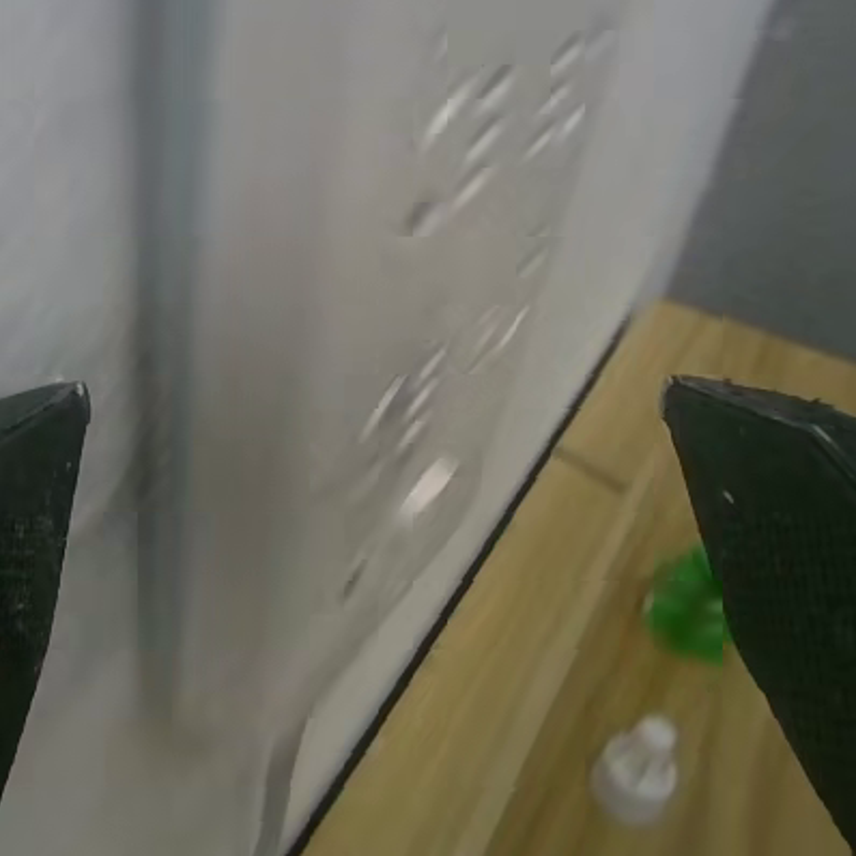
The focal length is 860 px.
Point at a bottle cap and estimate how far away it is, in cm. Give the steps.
Position in the image: (637, 768)
Edge pixels: (592, 769), (678, 769)
Apparent span = 678 - 592 = 86 px
Physical span ≈ 3.2 cm
Distance from the camera = focal length * physical span / apparent span = 860 * 3.2 / 86 = 32.0 cm
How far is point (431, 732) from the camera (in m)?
0.334
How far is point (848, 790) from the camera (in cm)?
6.8
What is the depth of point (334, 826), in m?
0.297
